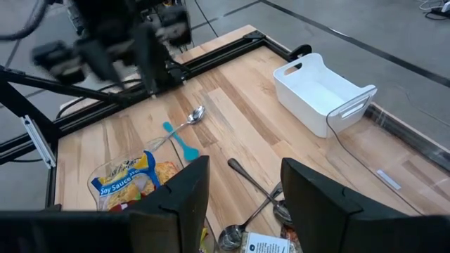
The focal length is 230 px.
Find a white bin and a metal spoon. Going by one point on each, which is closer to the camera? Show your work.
White bin: at (314, 91), depth: about 59.7 cm
Metal spoon: at (230, 237), depth: about 38.8 cm
Depths: 38.8 < 59.7
Closer: metal spoon
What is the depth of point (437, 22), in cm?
217.8
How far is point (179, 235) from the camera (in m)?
0.062
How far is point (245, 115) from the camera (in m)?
0.596
